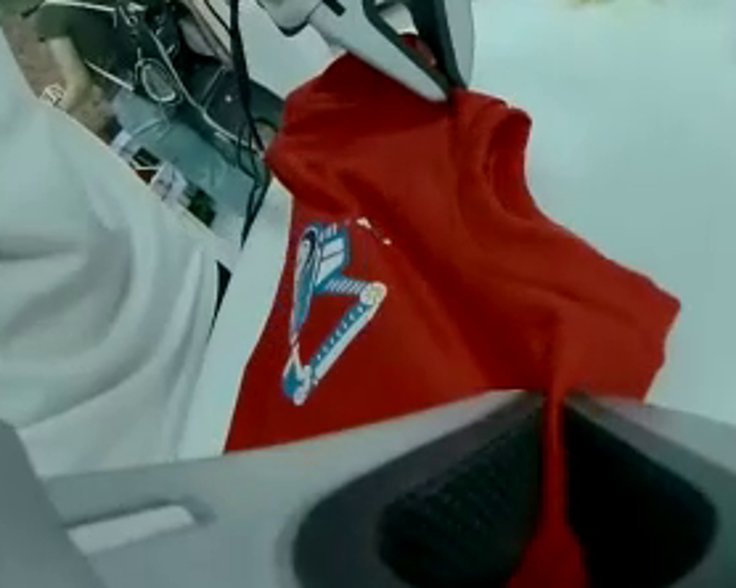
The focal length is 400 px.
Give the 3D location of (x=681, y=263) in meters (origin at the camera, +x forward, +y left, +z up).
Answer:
(0.142, -0.136, 0.008)

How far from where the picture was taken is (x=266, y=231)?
38.2 cm

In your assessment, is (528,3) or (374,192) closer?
(374,192)

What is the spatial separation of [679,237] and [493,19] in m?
0.38

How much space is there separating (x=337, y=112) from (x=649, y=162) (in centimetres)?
21.9

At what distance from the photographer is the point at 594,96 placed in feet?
0.74

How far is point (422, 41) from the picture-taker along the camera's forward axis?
254mm

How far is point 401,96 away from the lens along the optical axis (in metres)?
0.26

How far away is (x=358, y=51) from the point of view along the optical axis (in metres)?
0.22

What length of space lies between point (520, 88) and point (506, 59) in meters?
0.06

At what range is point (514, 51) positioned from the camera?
315 millimetres

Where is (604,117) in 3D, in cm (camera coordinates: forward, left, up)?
(21.0, -14.7, 11.3)

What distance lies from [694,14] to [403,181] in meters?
0.28

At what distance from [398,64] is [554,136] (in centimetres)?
11.2

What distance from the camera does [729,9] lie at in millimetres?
175

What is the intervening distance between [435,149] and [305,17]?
0.11 meters

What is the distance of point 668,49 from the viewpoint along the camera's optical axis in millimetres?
200

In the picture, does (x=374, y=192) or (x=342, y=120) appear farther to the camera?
(x=342, y=120)

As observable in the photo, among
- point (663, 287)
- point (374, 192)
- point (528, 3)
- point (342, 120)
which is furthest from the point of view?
point (528, 3)

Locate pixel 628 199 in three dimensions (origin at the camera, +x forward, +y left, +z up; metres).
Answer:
(0.173, -0.132, 0.046)

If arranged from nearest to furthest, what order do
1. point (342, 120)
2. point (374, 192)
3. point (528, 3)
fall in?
point (374, 192) → point (342, 120) → point (528, 3)

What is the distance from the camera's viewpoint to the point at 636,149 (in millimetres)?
184

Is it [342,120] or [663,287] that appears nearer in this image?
[663,287]
